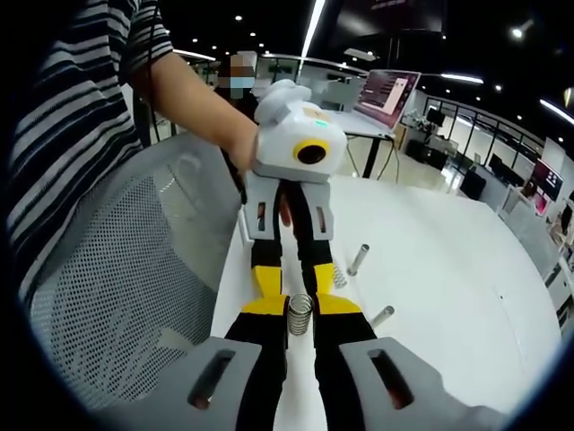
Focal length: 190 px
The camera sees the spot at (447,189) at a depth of 3.03 m.
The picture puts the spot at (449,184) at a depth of 3.30 m.
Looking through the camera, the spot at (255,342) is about 0.06 m away.
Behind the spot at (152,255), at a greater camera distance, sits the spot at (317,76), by 4.29 m.
